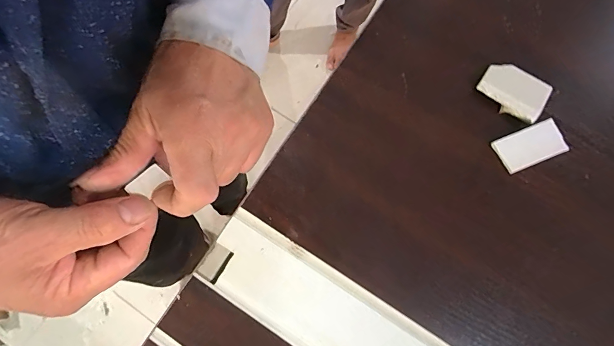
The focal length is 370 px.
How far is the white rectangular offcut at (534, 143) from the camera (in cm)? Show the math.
Edge pixels: (499, 159), (561, 133)
Actual size: about 5.2 cm
Apparent size = sqrt((561 - 499)^2 + (159 - 133)^2) = 67 px
Distance = focal length * actual size / apparent size = 370 * 5.2 / 67 = 28.7 cm
